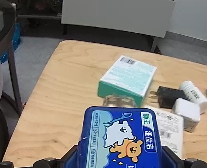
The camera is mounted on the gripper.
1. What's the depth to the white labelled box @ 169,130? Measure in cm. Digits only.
24.4
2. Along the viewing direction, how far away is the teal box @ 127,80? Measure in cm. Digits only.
31.2
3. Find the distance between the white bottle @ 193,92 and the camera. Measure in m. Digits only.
0.315
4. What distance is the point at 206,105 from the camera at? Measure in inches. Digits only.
12.0
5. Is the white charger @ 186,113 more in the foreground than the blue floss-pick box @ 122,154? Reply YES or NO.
NO.
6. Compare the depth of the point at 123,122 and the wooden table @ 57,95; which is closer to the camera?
point at 123,122
